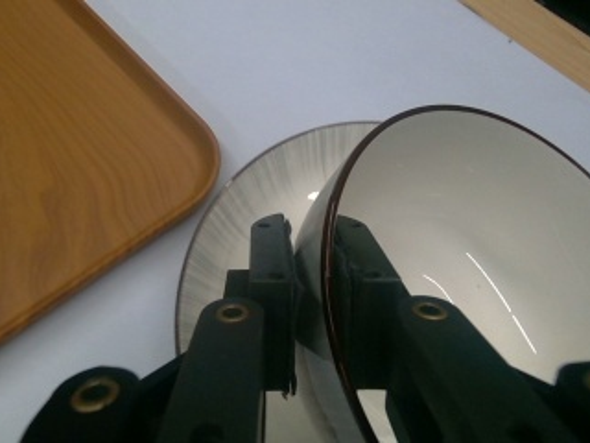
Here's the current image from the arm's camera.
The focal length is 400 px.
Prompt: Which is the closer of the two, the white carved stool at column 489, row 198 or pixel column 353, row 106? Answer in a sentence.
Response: I can't answer that: there isn't a white carved stool in the photo.

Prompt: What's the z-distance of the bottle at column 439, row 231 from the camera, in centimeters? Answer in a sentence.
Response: I can't find the bottle in this picture.

Prompt: Find a bowl. Give the pixel, then the depth in centimeters.
Response: column 509, row 242, 14.0 cm

